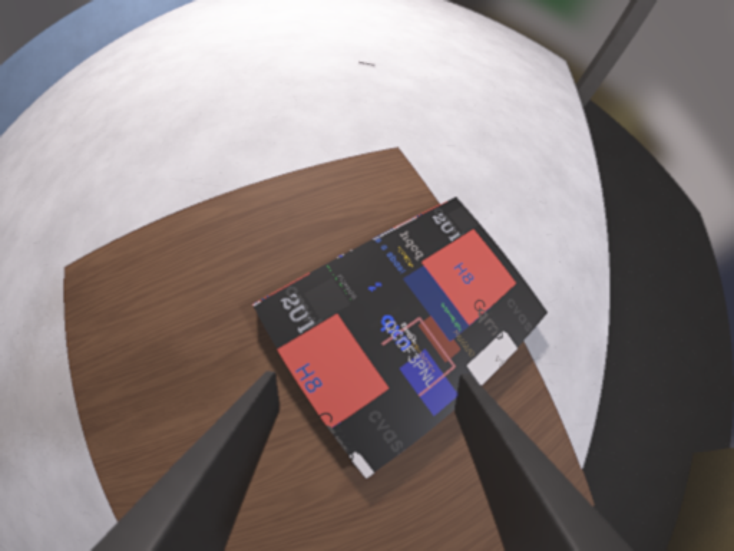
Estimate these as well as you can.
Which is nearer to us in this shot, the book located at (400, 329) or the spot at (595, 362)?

book located at (400, 329)

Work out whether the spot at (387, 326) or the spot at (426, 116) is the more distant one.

spot at (426, 116)

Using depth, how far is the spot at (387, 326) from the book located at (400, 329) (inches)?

0.3

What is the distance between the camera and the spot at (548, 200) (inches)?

11.4

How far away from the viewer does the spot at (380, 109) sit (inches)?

11.9

